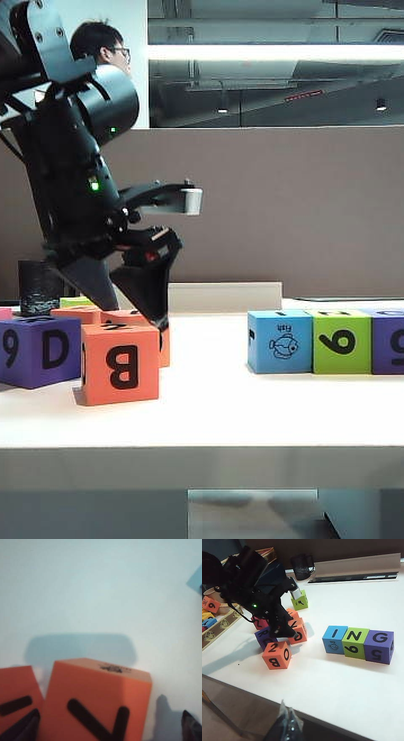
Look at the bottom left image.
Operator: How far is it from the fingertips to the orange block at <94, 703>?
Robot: roughly 1.0 centimeters
